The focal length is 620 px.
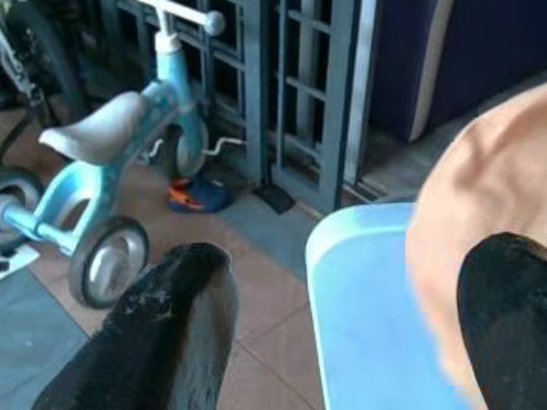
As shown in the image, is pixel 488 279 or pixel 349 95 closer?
pixel 488 279

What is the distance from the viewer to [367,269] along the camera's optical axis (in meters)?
0.37

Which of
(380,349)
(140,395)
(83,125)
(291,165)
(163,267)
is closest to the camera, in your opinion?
(140,395)

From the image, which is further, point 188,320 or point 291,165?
point 291,165

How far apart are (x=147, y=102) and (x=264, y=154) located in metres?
0.28

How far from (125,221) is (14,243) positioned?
0.957 ft

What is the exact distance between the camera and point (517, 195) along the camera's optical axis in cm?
19.9

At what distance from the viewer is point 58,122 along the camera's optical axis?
147.7 centimetres

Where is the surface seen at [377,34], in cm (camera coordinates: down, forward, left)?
(-33.2, 121.2, -20.4)

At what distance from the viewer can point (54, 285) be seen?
121.8 centimetres

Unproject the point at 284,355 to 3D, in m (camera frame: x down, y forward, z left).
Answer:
(0.269, 1.084, -0.020)

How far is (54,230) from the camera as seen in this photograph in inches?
47.11

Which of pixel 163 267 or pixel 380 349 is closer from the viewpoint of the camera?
pixel 163 267

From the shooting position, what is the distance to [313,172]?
54.33 inches

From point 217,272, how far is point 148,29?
1.54 metres

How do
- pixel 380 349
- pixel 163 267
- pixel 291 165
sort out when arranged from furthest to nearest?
pixel 291 165
pixel 380 349
pixel 163 267

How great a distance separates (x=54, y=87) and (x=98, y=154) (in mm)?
371

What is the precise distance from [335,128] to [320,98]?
0.07 metres

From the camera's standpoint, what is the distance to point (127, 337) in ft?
0.23

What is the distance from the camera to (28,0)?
1380 mm

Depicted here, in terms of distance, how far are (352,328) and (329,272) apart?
0.05 meters

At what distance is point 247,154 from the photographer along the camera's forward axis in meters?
1.40

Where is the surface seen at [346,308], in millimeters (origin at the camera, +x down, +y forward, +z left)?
(66, 388, -47)
